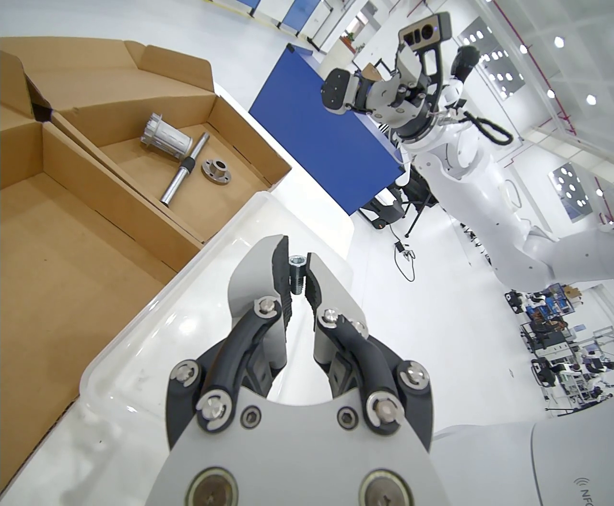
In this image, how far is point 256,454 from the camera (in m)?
0.052

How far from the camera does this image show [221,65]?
2.186 metres

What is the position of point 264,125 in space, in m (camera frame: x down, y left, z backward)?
(-0.540, 0.139, -0.919)

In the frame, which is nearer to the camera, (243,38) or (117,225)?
(117,225)

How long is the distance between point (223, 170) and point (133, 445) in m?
0.395

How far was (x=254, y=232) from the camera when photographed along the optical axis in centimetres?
40.4

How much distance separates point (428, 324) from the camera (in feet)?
7.469

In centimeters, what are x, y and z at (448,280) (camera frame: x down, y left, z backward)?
(32.2, -221.6, -333.0)

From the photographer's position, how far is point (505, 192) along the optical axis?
0.396m

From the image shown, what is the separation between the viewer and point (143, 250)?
0.274 meters

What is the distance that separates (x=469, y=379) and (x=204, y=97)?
3.060 meters

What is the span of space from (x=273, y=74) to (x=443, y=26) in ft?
2.307

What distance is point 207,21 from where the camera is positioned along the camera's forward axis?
2.523 meters

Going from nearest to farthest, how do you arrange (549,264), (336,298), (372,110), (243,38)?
(336,298), (372,110), (549,264), (243,38)

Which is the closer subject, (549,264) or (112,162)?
(112,162)

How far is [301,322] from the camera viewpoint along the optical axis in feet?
1.262

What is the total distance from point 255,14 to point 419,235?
4.575 m
